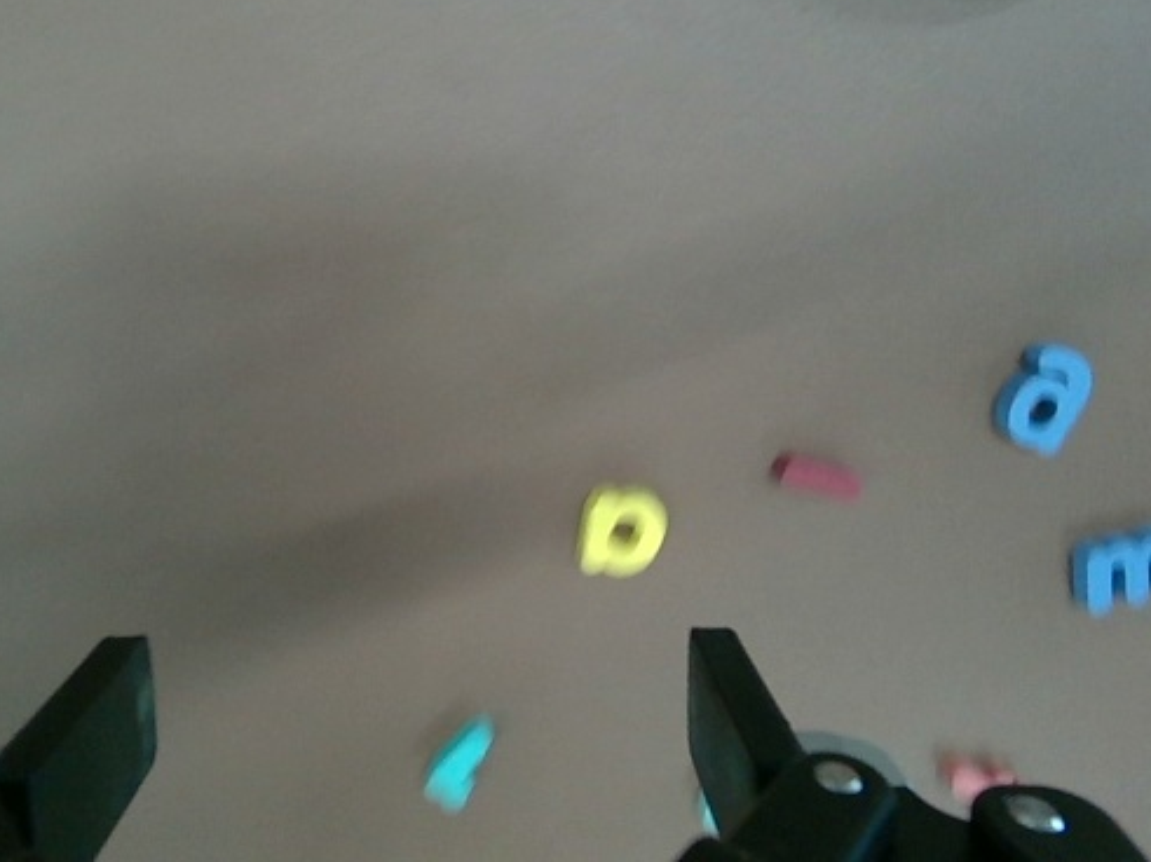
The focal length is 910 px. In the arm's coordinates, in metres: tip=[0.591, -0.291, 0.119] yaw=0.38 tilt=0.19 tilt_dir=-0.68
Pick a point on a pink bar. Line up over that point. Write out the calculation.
Pink bar: at (800, 474)
Spot straight below the gripper: (412, 412)
Error right in the picture ≈ 0.125 m
Error up in the picture ≈ -0.026 m
Picture right, in the arm's axes = (cos(yaw), sin(yaw)) = (cos(0.38), sin(0.38)) = (0.929, 0.371)
Picture up, in the arm's axes = (-sin(yaw), cos(yaw)) = (-0.371, 0.929)
Move = error right × picture right + error up × picture up = 0.125 × (0.929, 0.371) + (-0.026) × (-0.371, 0.929) = (0.126, 0.022) m
New position = tip + move = (0.591, -0.291) + (0.126, 0.022) = (0.717, -0.269) m
Distance to move = √(0.126² + 0.022²) = 0.128 m
Lined up before the move (within 0.02 m)? 0.128 ≥ 0.02, so no
